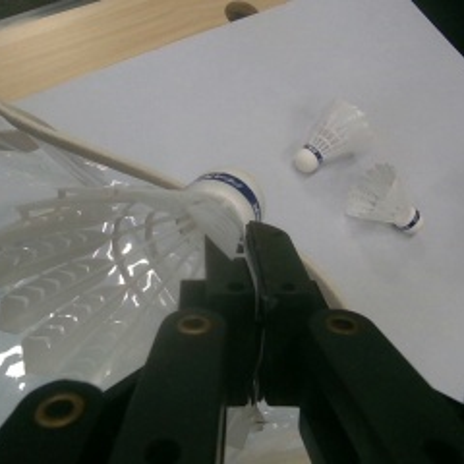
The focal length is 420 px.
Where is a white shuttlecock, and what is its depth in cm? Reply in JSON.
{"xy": [379, 203], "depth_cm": 41.0}
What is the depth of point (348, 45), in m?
0.532
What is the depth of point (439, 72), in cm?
55.9
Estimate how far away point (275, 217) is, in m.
0.419
